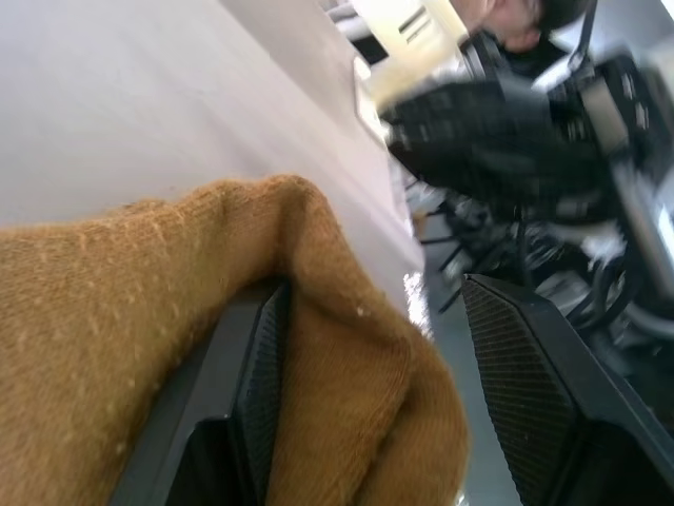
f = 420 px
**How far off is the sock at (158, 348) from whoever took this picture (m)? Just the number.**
0.065

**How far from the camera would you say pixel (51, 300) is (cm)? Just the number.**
5.8

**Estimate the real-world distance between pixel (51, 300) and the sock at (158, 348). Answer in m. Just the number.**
0.016

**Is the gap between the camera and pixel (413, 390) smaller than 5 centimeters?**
No.

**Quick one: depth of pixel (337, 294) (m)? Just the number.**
0.085

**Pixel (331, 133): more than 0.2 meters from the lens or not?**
Yes.

